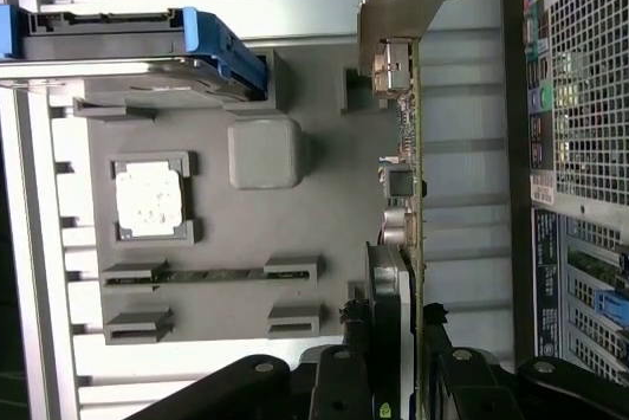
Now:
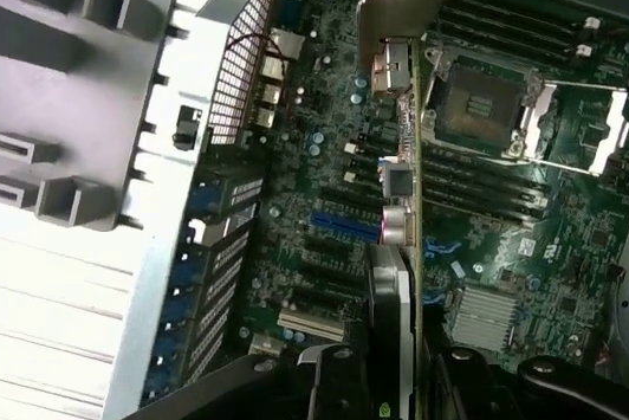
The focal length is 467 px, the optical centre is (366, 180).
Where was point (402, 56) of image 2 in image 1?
moved
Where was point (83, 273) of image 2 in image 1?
hidden
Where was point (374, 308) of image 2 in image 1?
on the gripper
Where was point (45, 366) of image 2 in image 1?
out of view
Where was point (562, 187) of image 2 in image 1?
out of view
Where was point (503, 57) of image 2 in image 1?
out of view
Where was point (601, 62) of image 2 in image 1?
out of view
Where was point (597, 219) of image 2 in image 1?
out of view
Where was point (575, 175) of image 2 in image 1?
out of view
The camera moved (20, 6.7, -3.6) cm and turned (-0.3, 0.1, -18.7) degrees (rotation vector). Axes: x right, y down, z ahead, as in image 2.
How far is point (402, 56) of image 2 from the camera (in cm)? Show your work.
Same point in image 1: it moved, so can't triangulate
Estimated depth ~ 14.0 cm
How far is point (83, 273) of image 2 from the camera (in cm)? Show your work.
Same point in image 1: hidden, so can't triangulate
Estimated depth ~ 38.6 cm
